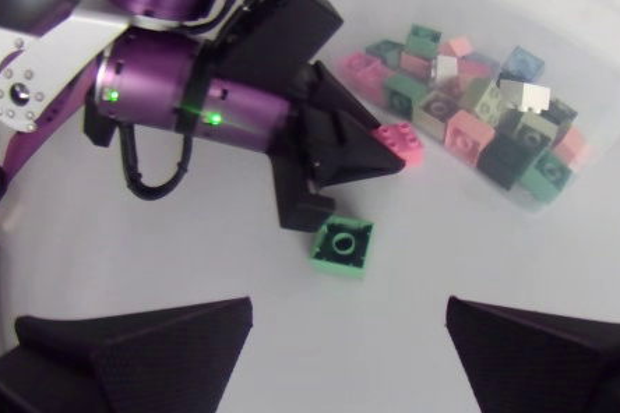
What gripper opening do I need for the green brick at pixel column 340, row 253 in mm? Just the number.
32
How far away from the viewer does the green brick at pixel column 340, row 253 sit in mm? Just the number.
185
